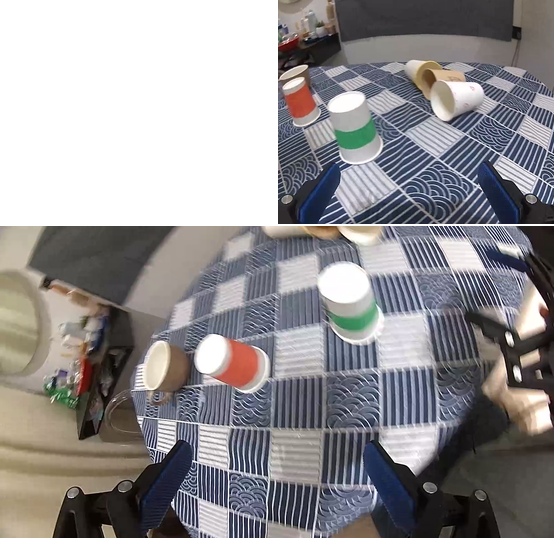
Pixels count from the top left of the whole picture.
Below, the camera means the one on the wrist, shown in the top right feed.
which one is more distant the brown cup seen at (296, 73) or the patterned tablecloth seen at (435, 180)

the brown cup

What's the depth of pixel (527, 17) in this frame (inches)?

~31.0 in

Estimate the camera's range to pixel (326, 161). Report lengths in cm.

~24.0 cm

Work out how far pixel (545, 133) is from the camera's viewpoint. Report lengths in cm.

~28.0 cm

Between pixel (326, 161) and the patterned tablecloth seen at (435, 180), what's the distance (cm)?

~17.3 cm

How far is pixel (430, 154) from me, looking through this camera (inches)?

~10.1 in

